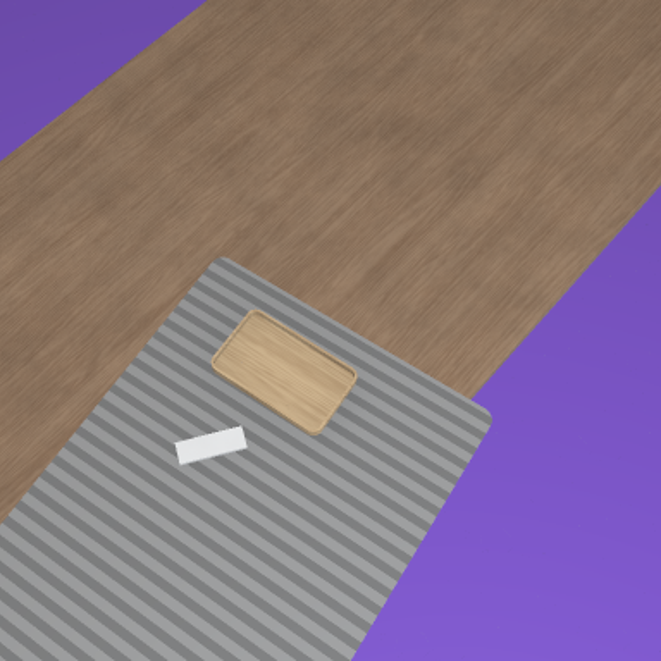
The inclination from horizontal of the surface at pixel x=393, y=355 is 1°.
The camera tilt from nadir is 26°.
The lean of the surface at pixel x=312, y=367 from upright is 90°.
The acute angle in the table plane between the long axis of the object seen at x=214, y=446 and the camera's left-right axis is 17°.
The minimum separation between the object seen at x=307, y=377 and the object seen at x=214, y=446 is 3cm.
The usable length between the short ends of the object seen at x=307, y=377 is 13cm.
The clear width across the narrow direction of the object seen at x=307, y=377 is 8cm.
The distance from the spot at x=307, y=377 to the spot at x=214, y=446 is 12cm.
